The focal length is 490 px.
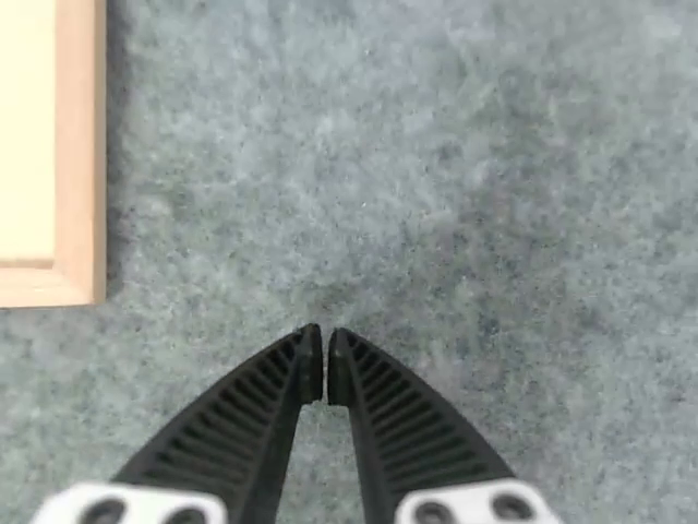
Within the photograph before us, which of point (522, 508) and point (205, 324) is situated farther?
point (205, 324)

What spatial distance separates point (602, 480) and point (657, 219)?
8.7 centimetres

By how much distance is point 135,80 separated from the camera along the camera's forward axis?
14.5 cm

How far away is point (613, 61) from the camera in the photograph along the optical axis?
0.543ft

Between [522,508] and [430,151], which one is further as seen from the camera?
[430,151]

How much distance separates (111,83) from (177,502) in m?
0.12

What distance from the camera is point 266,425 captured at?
0.314 ft

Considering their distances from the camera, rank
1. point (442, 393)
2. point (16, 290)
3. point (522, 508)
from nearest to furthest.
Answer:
point (522, 508) < point (16, 290) < point (442, 393)

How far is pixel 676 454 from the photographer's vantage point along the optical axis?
16.1cm

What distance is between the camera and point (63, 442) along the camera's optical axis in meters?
0.14

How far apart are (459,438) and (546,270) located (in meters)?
0.09

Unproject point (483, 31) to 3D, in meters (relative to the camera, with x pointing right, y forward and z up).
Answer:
(0.045, 0.159, 0.072)

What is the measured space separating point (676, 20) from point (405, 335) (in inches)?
5.68

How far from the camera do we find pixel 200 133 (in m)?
0.15

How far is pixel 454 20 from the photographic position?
158 mm

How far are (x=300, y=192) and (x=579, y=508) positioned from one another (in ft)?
0.43

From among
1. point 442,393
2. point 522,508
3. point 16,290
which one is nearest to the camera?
point 522,508

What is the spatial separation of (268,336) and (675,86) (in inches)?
6.26

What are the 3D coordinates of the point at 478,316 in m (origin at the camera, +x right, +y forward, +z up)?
(0.042, 0.155, -0.019)

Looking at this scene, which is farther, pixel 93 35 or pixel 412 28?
pixel 412 28

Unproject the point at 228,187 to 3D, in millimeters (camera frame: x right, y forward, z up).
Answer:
(-34, 146, 20)

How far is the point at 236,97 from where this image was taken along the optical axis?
14.8 centimetres

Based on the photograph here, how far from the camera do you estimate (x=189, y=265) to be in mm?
144
